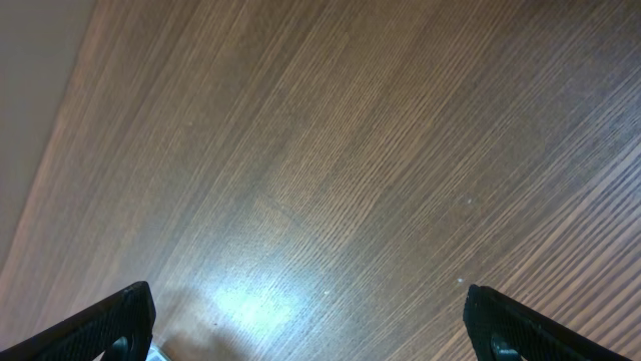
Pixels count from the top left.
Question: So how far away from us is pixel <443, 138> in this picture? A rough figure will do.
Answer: 0.27 meters

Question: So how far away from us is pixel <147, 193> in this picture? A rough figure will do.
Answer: 0.37 meters

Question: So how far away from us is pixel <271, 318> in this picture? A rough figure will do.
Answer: 0.33 meters

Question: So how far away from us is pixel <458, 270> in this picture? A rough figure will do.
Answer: 0.27 meters

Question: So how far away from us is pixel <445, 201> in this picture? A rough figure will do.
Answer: 0.27 meters

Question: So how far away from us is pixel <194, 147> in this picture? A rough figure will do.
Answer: 0.34 meters

